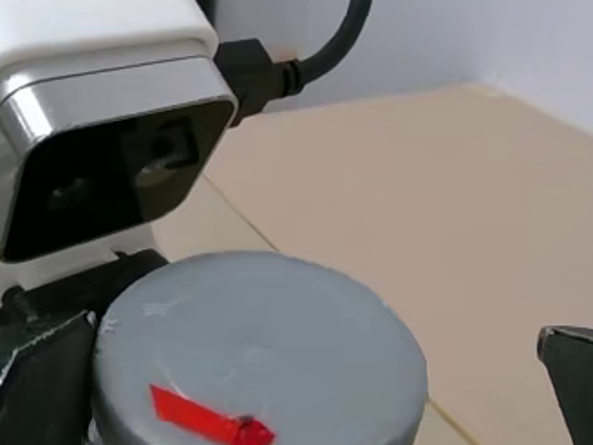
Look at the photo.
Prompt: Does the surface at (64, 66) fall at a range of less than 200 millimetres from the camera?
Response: Yes

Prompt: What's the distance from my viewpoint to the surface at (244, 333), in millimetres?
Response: Roughly 104 millimetres

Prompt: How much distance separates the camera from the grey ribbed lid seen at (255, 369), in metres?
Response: Roughly 0.097 metres

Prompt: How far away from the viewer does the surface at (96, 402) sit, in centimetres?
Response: Roughly 9.5 centimetres

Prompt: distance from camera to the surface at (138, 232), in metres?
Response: Roughly 0.154 metres

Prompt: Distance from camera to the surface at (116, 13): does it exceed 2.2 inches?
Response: Yes

